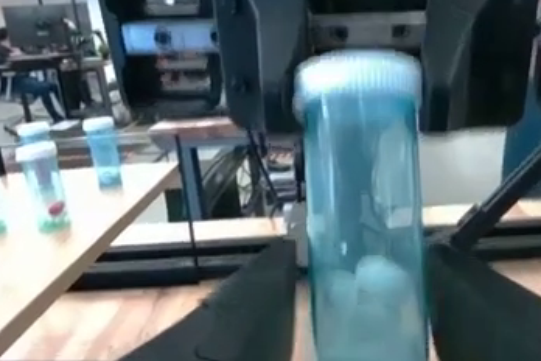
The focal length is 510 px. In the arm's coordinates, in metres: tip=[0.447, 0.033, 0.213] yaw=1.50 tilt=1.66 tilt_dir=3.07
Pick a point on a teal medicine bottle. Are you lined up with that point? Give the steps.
Teal medicine bottle: at (359, 175)
Going straight down, the gripper lands at: (370, 266)
Error right in the image ≈ -0.001 m
Error up in the image ≈ -0.006 m (measured parallel to the ground, though from here the point appears above the landing spot)
Image right, in the arm's axes = (cos(yaw), sin(yaw)) = (cos(1.50), sin(1.50)) = (0.071, 0.997)
Image up, in the arm's axes = (-sin(yaw), cos(yaw)) = (-0.997, 0.071)
Move = error right × image right + error up × image up = -0.001 × (0.071, 0.997) + (-0.006) × (-0.997, 0.071) = (0.006, -0.001) m
Target = tip + move = (0.447, 0.033) + (0.006, -0.001) = (0.453, 0.032) m
Distance to move = √(0.006² + (-0.001)²) = 0.006 m
Lined up (within 0.02 m)? 0.006 < 0.02, so yes
